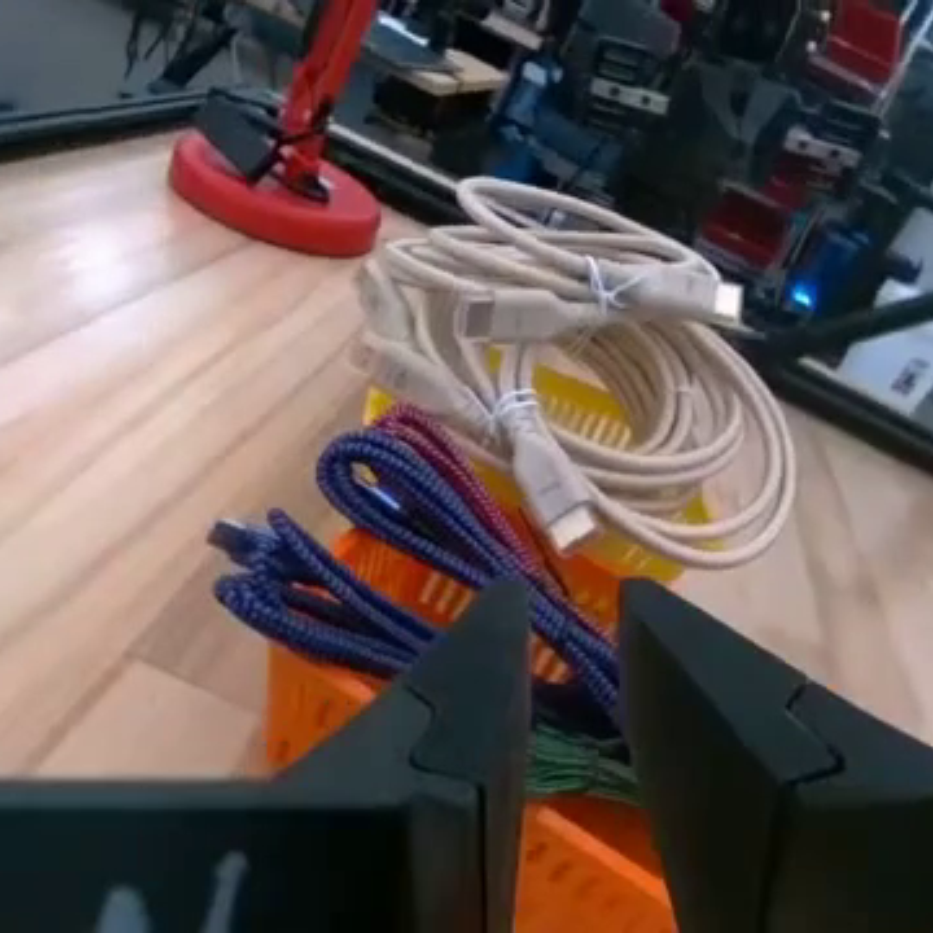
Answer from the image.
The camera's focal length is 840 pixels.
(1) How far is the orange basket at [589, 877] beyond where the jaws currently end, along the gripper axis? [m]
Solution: approx. 0.055 meters
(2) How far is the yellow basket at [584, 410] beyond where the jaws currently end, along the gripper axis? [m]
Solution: approx. 0.306 meters
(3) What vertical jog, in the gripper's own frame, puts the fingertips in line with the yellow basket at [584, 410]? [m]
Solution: 0.057 meters down
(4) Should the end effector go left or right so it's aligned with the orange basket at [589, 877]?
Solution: right
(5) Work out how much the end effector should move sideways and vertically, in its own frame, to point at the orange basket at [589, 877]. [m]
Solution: 0.010 meters to the right / 0.100 meters down
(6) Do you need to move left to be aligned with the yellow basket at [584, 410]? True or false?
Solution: false
